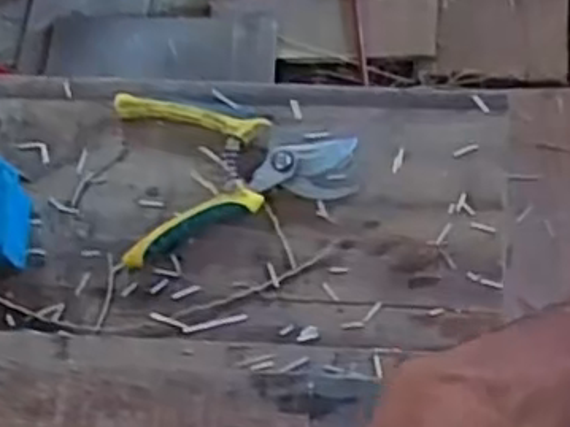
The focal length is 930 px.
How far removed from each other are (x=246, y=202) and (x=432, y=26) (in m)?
1.014

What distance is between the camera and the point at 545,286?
1.440m

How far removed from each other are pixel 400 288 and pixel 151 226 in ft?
0.619

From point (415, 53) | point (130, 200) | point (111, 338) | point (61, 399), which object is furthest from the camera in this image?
point (415, 53)

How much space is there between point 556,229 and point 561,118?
0.200 metres

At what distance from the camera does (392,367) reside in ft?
2.027

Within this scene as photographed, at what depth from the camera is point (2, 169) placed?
66.3 cm

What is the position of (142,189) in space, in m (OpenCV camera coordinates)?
(-0.107, -0.017, 0.704)

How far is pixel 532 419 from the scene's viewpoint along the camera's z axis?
0.946 feet

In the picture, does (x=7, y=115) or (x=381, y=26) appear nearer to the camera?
(x=7, y=115)

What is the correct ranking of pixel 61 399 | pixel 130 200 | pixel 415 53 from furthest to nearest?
pixel 415 53, pixel 130 200, pixel 61 399

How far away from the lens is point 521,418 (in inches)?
11.38

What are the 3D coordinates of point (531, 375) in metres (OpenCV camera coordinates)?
(0.080, 0.052, 0.297)

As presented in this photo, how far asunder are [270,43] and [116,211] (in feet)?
2.964

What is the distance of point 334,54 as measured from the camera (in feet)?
5.041

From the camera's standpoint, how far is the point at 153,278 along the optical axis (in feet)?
2.229

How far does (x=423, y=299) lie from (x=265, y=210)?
13.2 centimetres

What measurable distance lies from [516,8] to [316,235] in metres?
1.068

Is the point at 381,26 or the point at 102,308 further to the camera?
the point at 381,26

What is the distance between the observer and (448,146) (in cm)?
70.8

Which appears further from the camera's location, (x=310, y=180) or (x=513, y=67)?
(x=513, y=67)

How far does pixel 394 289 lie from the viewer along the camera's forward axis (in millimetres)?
665

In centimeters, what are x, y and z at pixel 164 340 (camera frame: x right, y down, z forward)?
(-8.2, 8.7, 63.3)
